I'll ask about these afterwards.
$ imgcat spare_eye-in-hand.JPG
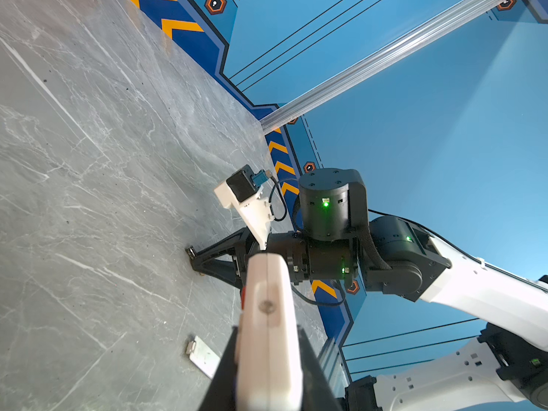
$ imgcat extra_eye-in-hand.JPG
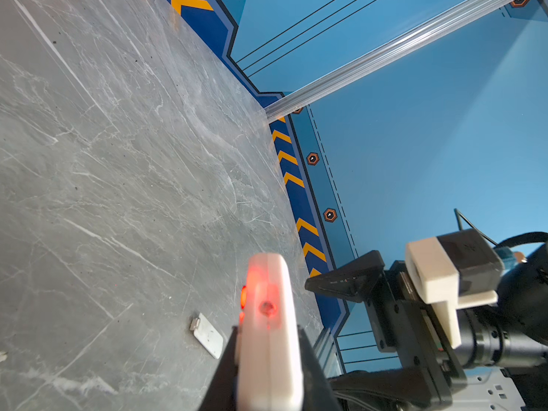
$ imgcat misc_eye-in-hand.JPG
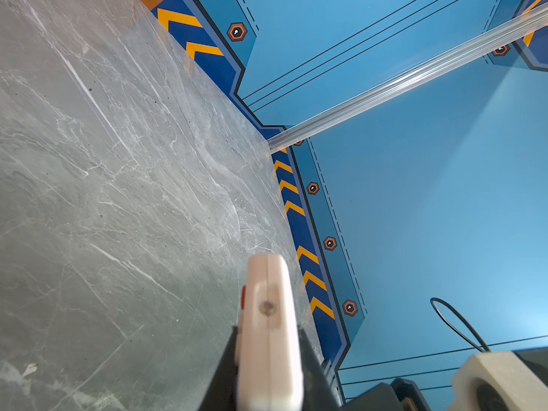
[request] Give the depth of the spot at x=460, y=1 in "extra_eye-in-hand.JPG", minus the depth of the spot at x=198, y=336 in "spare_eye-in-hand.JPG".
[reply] 40.7 centimetres
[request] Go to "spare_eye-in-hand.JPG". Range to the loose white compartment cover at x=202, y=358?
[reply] 29.9 centimetres
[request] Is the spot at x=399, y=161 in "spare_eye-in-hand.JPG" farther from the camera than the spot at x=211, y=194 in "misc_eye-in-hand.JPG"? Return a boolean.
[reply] true
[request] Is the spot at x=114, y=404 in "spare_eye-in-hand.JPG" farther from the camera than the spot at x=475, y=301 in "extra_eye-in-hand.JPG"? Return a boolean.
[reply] true
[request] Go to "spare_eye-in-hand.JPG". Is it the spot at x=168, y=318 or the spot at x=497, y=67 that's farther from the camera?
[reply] the spot at x=497, y=67
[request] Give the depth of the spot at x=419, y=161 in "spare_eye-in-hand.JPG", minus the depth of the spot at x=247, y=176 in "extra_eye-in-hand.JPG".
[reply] 19.3 centimetres
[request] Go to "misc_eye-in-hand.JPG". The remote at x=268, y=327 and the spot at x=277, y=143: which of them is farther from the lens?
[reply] the spot at x=277, y=143
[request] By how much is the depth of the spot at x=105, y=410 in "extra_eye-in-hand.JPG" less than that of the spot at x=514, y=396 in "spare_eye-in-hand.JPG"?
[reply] 14.7 centimetres
